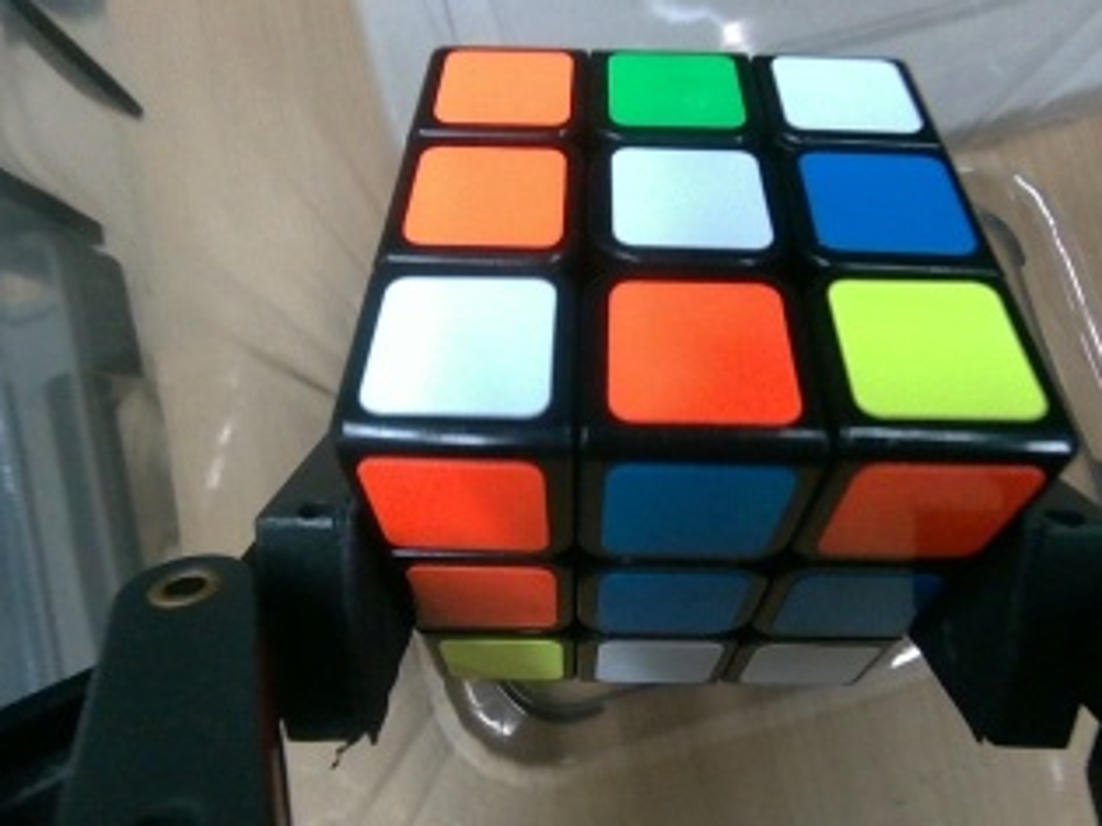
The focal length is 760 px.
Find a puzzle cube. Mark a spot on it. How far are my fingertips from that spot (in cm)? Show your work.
Where the fingertips would meet: pixel (632, 449), depth ≈ 11.2 cm
Puzzle cube: pixel (690, 337), depth ≈ 7.2 cm
Ahead = object depth − fingertip depth = 7.2 − 11.2 = -4.0 cm
Right of the fingertips ≈ 0.2 cm
Down from the fingertips ≈ -1.3 cm
Distance = √(ahead² + right² + down²) = √((-4.0)² + 0.2² + (-1.3)²) = 4.2 cm
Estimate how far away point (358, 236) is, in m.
0.210
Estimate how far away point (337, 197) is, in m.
0.212
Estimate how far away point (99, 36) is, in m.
0.217
